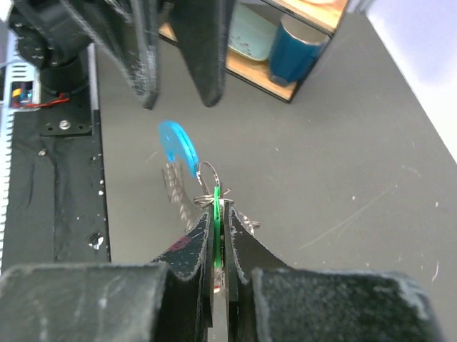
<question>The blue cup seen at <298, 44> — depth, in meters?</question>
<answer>Its depth is about 0.448 meters.</answer>
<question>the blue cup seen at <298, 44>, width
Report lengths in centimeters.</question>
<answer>7.7 centimeters wide.</answer>
